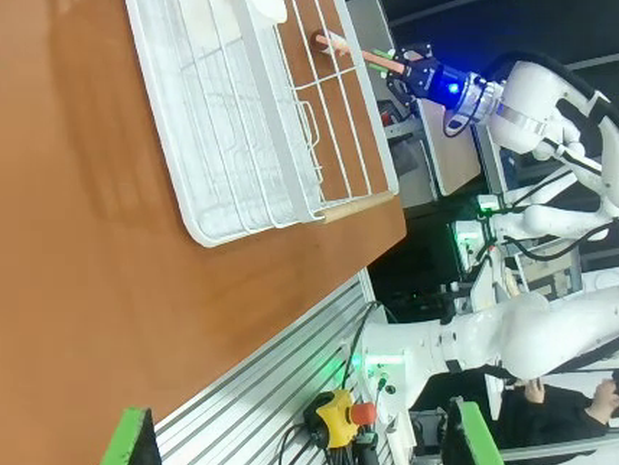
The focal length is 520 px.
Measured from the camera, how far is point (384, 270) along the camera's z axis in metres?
2.224

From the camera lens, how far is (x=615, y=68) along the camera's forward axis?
2.860 m

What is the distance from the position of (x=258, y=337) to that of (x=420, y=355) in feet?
1.637

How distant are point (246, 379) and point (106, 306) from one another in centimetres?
34.1

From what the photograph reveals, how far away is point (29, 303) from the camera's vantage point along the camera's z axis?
1.144ft

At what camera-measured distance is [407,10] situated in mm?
3300

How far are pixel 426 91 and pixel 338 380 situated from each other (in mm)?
567

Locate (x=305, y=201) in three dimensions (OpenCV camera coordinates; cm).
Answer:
(-0.4, -3.0, 50.5)

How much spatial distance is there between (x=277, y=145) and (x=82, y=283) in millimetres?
219

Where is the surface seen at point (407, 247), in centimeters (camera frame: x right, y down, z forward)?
(40.7, 6.0, 214.2)

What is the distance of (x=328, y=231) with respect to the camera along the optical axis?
0.838 metres

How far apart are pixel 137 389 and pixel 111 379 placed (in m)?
0.031

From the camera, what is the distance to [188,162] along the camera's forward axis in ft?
1.822

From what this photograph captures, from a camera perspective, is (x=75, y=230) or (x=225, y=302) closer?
(x=75, y=230)

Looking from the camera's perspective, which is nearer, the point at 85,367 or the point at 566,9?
the point at 85,367

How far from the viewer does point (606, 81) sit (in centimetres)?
292.5

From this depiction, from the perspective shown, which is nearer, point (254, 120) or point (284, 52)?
point (254, 120)

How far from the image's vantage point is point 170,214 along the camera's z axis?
51.6 cm

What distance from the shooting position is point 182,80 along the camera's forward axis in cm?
58.1

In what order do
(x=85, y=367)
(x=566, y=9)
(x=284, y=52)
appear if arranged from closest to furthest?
(x=85, y=367) → (x=284, y=52) → (x=566, y=9)

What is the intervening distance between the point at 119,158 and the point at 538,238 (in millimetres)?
1882

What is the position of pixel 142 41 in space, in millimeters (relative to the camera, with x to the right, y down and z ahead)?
(-178, -209, 520)

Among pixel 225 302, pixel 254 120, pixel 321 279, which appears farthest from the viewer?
pixel 321 279
